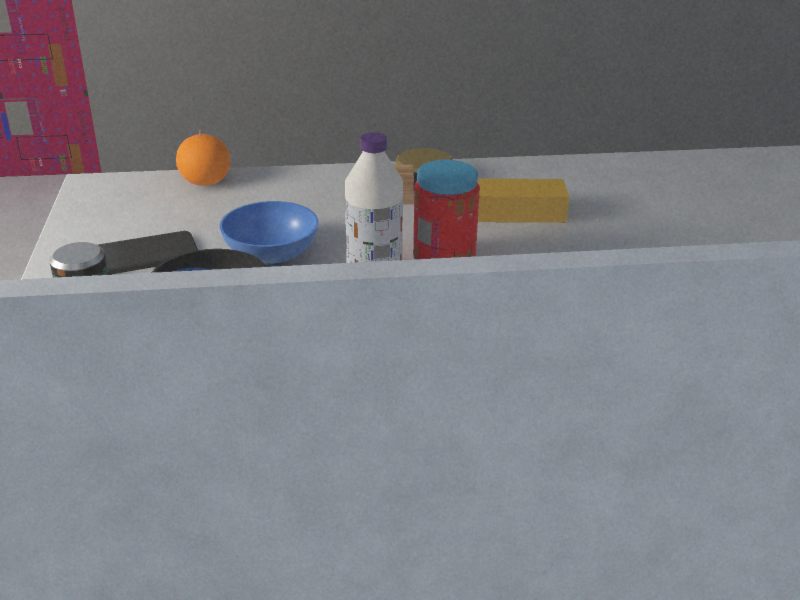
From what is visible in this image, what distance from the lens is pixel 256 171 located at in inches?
55.89

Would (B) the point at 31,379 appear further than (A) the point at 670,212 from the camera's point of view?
No

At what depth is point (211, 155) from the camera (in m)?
1.333

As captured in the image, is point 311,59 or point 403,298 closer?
point 403,298

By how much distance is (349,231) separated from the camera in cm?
110.9

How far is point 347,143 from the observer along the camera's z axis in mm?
1738

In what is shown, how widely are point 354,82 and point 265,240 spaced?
0.555 m

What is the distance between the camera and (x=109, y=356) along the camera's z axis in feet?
1.894

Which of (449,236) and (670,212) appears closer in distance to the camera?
(449,236)

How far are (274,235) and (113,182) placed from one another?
0.307 m

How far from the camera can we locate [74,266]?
91.3cm

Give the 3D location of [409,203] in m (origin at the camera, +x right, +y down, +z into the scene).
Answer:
(0.013, -0.136, 1.329)

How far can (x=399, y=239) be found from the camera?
1.118 metres

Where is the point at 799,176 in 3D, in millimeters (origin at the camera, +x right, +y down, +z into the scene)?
(602, -186, 1421)

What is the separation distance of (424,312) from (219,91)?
1183 millimetres

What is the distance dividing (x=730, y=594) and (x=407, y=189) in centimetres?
72.4

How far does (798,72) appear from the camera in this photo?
176.7 centimetres
